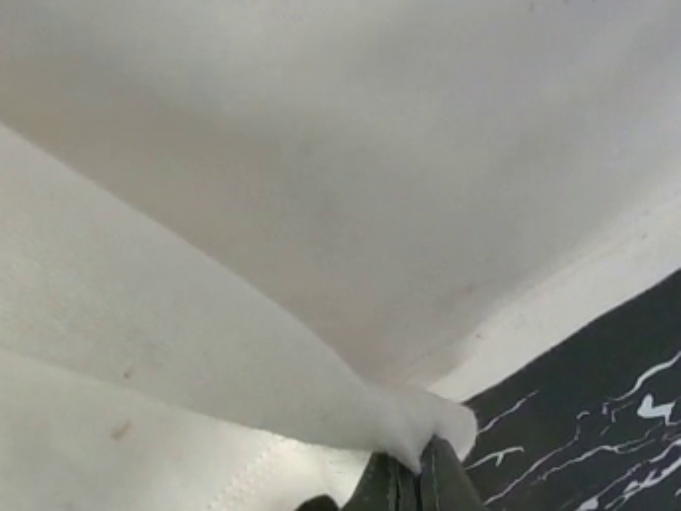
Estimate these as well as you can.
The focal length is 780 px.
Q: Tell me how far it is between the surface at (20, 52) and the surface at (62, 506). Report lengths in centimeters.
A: About 10.4 cm.
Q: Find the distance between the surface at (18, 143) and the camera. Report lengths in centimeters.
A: About 11.8 cm.
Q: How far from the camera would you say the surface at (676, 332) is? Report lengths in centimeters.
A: About 19.3 cm.
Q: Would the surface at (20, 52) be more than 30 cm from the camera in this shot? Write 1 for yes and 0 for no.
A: 0
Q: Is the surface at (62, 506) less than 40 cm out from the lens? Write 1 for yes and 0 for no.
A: 1
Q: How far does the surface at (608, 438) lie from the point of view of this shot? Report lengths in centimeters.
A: About 22.3 cm.
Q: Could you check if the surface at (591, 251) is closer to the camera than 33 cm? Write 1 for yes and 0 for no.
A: 1
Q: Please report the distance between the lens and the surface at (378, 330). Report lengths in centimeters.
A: About 16.1 cm.
